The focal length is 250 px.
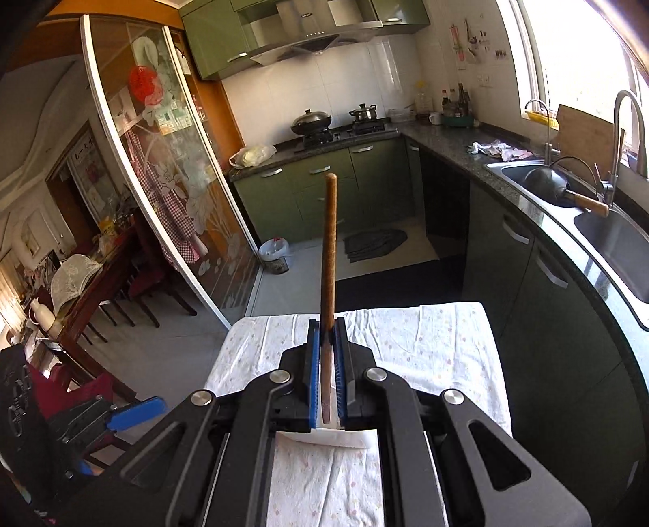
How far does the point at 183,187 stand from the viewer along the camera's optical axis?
118.1 centimetres

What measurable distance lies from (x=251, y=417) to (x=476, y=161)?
3.583ft

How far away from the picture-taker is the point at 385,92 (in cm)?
170.9

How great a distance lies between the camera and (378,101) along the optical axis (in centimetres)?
176.6

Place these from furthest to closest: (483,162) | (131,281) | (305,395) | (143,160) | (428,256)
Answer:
(131,281) → (428,256) → (143,160) → (483,162) → (305,395)

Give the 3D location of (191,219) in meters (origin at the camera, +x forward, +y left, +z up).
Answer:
(1.223, 0.720, 0.264)

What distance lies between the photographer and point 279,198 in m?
1.798

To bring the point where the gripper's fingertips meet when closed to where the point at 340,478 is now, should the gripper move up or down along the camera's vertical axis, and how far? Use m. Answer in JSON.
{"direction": "down", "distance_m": 0.281}

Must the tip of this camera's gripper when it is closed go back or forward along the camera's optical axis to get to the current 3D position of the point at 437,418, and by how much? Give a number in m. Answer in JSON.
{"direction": "back", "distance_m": 0.065}

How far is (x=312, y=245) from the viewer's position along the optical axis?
2079 millimetres

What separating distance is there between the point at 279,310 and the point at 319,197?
2.823 ft

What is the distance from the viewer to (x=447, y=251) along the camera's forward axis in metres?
1.300

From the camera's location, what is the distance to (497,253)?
2.339 feet

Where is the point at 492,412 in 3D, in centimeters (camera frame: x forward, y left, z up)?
(27.7, -26.9, -23.0)

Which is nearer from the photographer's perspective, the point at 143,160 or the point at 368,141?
the point at 143,160

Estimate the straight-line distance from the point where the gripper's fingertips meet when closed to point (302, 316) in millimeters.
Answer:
445

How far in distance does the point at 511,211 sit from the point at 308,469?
0.789 meters

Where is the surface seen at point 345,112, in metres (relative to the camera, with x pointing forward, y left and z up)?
(1.840, -0.200, 1.328)

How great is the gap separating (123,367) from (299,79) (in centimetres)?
292.5

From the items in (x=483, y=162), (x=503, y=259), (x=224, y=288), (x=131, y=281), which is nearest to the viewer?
(x=503, y=259)

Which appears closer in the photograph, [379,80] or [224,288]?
[224,288]

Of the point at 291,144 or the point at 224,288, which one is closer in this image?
the point at 224,288

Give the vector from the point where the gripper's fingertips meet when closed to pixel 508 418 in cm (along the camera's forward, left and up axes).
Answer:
(12.6, -29.3, -20.2)

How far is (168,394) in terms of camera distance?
1.272m

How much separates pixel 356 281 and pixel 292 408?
1591 mm

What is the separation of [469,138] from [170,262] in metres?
1.881

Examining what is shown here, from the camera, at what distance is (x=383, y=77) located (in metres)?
1.625
